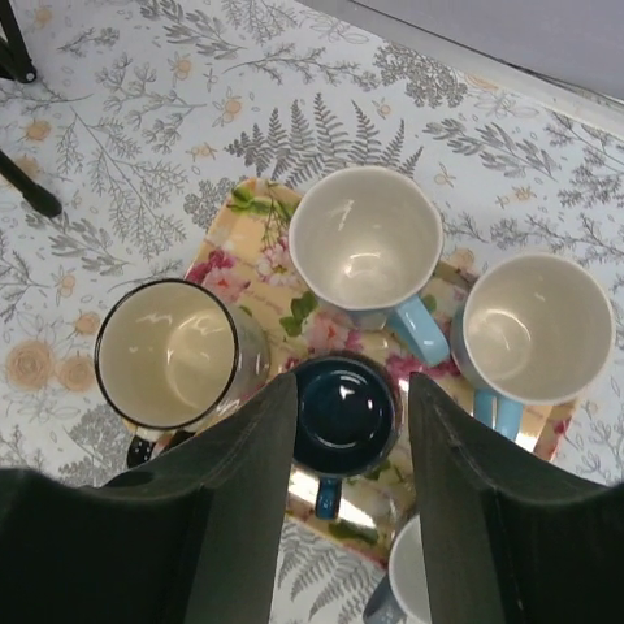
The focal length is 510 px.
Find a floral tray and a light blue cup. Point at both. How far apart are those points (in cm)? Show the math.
Floral tray: at (242, 263), depth ≈ 39.5 cm
Light blue cup: at (365, 230), depth ≈ 31.4 cm
Offset in the image plane ≈ 9.5 cm
Depth offset = 39.5 − 31.4 = 8.1 cm
Total distance = √(offset in the image plane² + depth offset²) = √(9.5² + 8.1²) = 12.5 cm
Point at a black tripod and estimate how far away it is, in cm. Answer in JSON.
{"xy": [11, 64], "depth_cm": 40.0}
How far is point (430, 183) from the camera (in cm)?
39.8
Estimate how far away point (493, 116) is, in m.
0.403
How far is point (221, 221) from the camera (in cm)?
39.1
